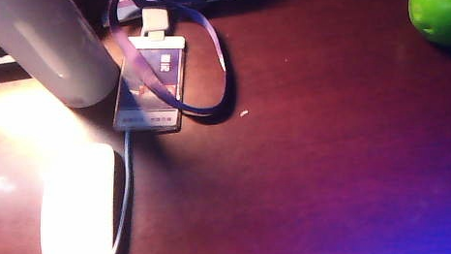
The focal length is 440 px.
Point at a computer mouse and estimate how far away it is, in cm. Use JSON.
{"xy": [77, 186], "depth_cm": 37.8}
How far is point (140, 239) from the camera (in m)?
0.369
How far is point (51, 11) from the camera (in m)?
0.324
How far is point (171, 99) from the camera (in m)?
0.415
